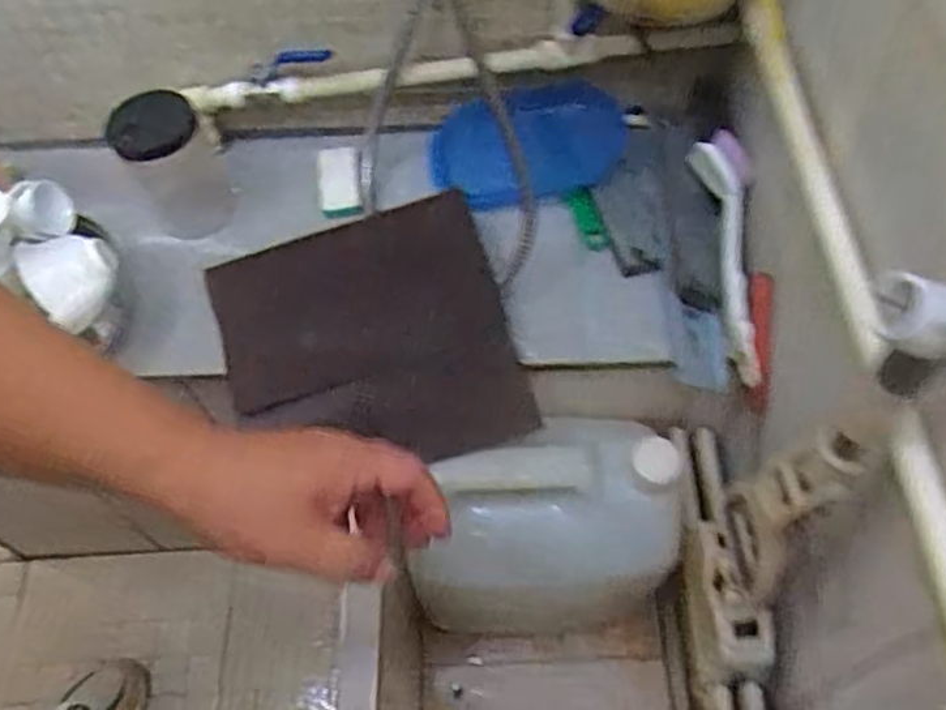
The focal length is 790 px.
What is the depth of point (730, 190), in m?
0.720
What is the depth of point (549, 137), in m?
0.785
